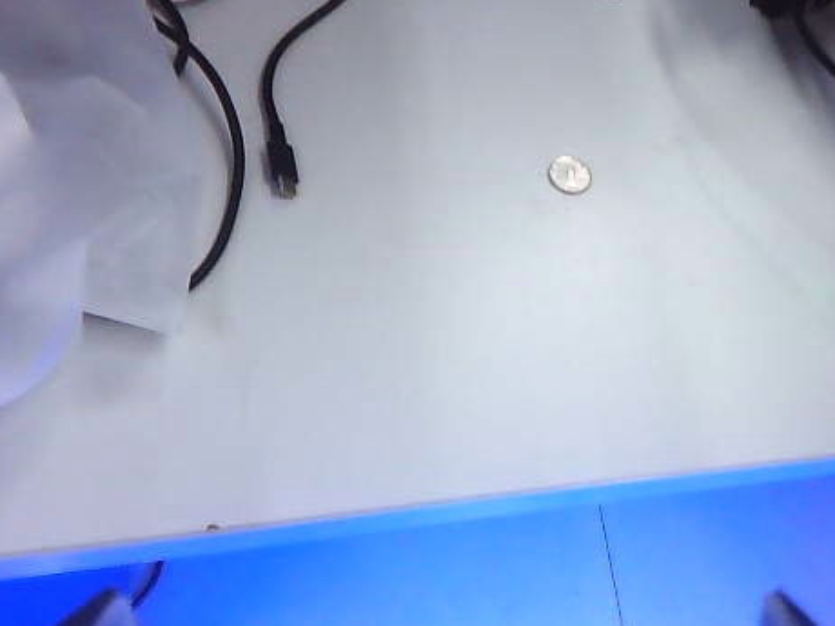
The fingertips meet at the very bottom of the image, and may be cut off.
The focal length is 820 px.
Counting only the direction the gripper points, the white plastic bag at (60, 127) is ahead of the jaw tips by 212 mm.
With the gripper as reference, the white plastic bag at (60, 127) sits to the left.
